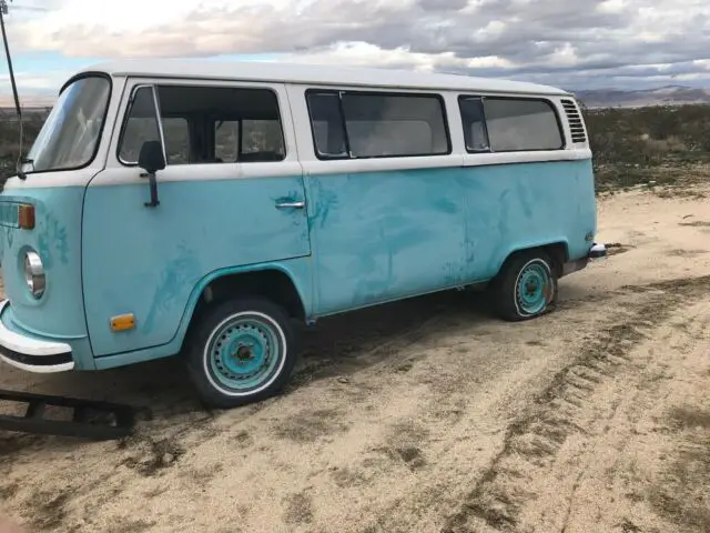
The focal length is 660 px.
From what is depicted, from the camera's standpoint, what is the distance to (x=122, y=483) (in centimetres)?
358

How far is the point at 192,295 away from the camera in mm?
4184

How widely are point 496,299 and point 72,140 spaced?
3.94 metres

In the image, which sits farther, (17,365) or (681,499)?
(17,365)

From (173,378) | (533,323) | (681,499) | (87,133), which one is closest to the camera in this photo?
(681,499)

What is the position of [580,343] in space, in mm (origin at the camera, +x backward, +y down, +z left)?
(-5578, 653, -1912)

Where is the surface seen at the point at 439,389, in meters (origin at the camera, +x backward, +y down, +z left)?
(-4.72, 0.88, -0.61)

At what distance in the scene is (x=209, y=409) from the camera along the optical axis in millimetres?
4480

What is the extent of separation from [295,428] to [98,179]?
192cm

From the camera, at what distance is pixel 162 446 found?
397 cm

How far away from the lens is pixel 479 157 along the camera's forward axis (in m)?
5.62

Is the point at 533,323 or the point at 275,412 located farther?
the point at 533,323

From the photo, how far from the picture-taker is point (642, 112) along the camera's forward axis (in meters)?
36.6

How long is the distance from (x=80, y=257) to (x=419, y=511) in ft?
7.67

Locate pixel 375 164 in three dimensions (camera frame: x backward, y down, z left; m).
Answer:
(-4.93, -0.76, -0.15)

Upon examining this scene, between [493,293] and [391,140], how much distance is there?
1986 mm

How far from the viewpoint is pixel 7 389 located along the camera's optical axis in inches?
198

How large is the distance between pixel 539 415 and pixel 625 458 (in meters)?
0.64

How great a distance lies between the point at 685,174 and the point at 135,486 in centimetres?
1735

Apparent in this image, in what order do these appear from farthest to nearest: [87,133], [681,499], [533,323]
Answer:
1. [533,323]
2. [87,133]
3. [681,499]

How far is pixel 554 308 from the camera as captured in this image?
679cm

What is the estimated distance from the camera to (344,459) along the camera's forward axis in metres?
3.75

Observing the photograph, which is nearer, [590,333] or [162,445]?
[162,445]
